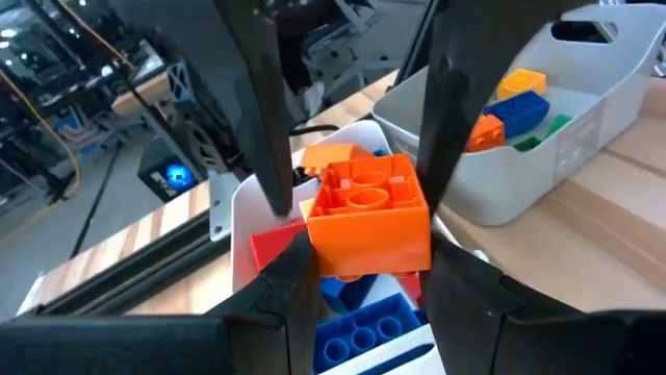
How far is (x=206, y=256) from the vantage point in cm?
36.8

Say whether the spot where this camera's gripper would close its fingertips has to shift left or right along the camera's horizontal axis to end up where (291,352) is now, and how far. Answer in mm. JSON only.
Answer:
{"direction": "left", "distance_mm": 19}

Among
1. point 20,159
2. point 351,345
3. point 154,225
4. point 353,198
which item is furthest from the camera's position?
point 20,159

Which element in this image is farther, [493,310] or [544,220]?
[544,220]

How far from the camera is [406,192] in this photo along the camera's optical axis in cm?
10.6

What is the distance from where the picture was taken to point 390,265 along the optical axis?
9.4 centimetres

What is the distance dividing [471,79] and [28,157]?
15.665ft

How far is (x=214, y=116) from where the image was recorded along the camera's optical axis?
11.16 inches

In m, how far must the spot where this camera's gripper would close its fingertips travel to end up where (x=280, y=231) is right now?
0.132

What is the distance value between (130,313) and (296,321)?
0.385 metres

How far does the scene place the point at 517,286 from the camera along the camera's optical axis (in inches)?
2.68

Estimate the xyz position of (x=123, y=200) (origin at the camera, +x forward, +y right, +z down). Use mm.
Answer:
(2878, -1833, 83)

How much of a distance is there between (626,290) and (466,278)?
0.623 feet

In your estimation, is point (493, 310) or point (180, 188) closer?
point (493, 310)

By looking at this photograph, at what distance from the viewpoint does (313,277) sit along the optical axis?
3.30 inches

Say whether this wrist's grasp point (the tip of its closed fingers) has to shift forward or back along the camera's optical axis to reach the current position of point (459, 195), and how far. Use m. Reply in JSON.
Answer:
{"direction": "forward", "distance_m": 0.141}

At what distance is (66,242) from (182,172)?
1.749m

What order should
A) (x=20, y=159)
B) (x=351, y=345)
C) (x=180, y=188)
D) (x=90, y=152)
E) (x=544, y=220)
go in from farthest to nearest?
(x=90, y=152) > (x=20, y=159) > (x=180, y=188) > (x=544, y=220) > (x=351, y=345)

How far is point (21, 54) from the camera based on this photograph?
130.81 inches

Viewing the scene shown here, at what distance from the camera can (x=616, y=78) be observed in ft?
0.933

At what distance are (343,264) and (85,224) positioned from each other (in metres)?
3.455

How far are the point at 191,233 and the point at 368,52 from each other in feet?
8.591

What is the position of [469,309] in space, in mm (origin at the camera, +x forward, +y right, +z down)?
(69, 28, 25)

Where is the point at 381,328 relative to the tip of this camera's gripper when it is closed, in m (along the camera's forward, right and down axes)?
(0.068, 0.014, 0.053)

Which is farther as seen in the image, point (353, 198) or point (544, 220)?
point (544, 220)

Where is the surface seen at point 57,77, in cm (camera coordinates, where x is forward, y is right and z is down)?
(321.2, -268.5, -109.2)

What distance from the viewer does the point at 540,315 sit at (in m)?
0.057
